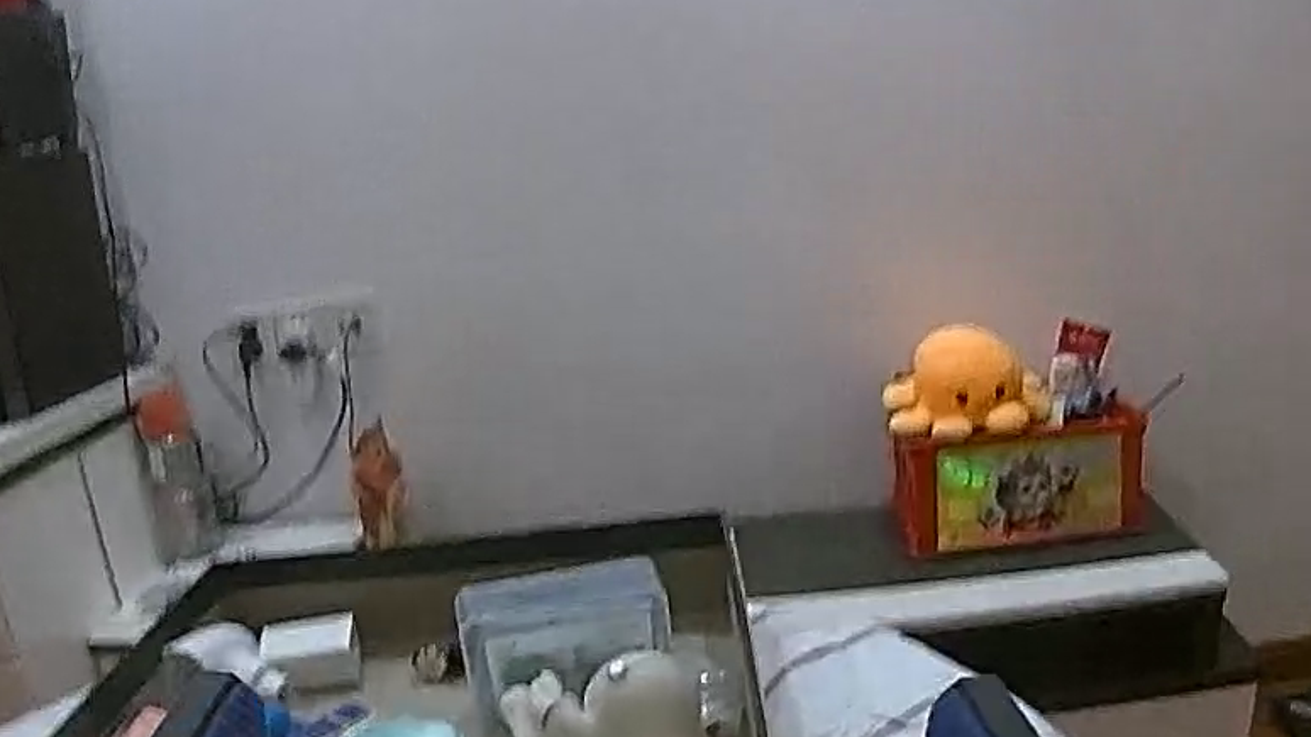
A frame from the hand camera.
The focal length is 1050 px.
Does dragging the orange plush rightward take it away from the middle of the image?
Yes.
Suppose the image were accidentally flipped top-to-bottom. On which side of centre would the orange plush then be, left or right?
Right.
